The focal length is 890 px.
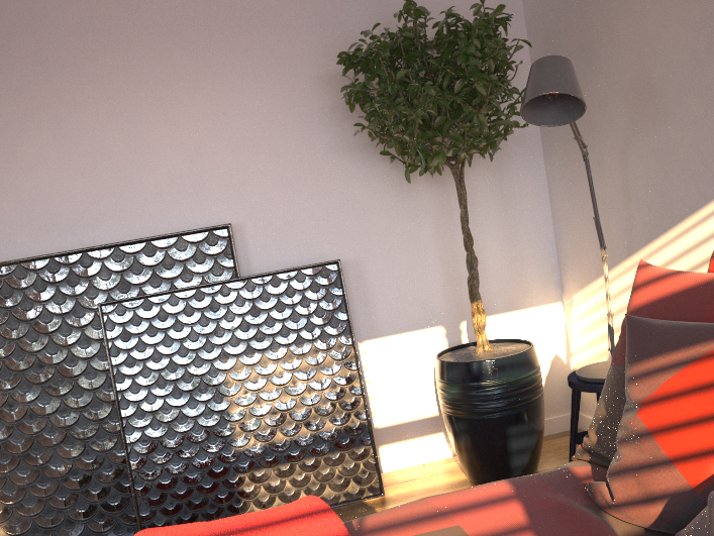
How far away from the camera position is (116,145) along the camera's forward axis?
373 centimetres

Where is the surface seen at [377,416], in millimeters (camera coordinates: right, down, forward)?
(91, 677, 4072)

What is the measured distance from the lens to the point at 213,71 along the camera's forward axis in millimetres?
3809

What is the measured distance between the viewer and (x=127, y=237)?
3.76 m

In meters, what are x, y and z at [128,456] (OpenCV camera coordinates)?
(-0.92, 0.76, 3.58)

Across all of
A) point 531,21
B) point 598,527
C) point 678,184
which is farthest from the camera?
point 531,21

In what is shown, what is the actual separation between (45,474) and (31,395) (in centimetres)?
33

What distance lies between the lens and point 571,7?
3719mm

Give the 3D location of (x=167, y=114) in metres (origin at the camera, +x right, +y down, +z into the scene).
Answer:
(-0.81, -0.65, 3.77)

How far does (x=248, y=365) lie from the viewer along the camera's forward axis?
371cm

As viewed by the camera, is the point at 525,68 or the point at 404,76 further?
the point at 525,68

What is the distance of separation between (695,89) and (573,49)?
0.82 metres

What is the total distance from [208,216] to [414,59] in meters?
1.10

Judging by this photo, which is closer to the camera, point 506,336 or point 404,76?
point 404,76

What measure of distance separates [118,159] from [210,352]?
0.90 meters

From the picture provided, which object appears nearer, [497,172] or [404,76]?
[404,76]

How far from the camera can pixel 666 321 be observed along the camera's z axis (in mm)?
2198

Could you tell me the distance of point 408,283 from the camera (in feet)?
13.4

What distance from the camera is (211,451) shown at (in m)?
3.65

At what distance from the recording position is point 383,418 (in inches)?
161

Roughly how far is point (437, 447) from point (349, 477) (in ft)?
1.80

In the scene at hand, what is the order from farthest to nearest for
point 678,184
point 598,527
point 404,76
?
1. point 404,76
2. point 678,184
3. point 598,527

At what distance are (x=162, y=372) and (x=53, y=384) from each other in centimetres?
45
